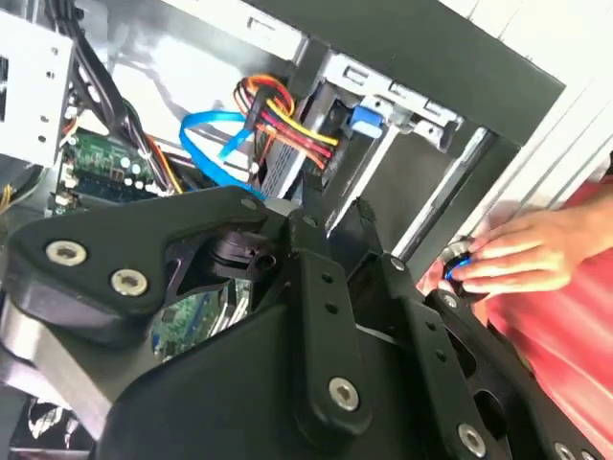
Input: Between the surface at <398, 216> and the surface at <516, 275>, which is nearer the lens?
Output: The surface at <398, 216>.
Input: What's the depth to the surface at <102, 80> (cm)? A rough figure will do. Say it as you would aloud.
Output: Twenty centimetres.
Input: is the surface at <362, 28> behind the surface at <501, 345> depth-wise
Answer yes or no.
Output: Yes.
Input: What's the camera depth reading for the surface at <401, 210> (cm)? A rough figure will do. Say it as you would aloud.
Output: Twenty-seven centimetres.
